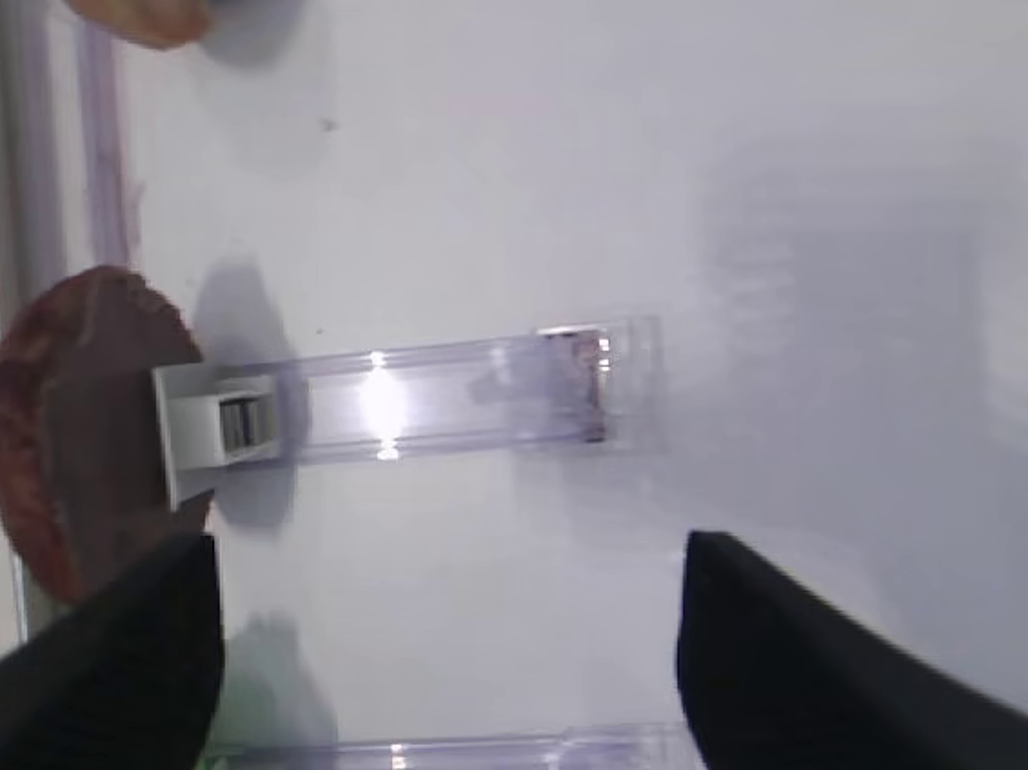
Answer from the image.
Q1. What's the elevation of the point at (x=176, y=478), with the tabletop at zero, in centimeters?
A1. Its height is 4.7 cm.

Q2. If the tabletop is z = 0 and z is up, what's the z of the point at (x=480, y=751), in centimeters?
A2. Its height is 0.0 cm.

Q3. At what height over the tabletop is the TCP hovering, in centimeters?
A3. I'd estimate 15.4 cm.

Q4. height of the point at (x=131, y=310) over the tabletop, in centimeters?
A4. Its height is 5.1 cm.

